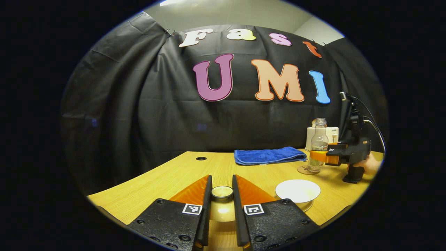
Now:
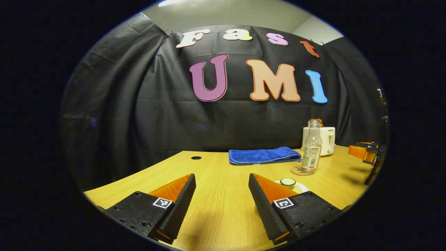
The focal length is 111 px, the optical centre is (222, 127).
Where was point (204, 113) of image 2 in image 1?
[208, 113]
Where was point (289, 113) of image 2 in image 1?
[293, 113]
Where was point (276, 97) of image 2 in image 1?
[280, 97]
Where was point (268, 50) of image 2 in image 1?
[271, 50]
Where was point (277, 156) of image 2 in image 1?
[283, 156]
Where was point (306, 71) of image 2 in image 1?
[310, 72]
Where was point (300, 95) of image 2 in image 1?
[304, 95]
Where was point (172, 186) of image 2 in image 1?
[192, 189]
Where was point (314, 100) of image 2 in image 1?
[318, 100]
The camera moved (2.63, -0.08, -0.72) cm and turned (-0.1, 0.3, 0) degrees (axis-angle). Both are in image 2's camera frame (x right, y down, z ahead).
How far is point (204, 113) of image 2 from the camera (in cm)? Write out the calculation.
Same point in image 1: (208, 113)
Lens distortion: small
Without the rotation = (208, 113) rotated by (0.1, -0.3, 0) degrees = (207, 113)
Shift in x = 207 - 204 = 3 px, too small to triangulate
Estimated depth ~ 68.6 cm
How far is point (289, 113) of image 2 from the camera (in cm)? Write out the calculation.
Same point in image 1: (293, 113)
Lens distortion: too large to triangulate
Estimated depth ~ 60.8 cm
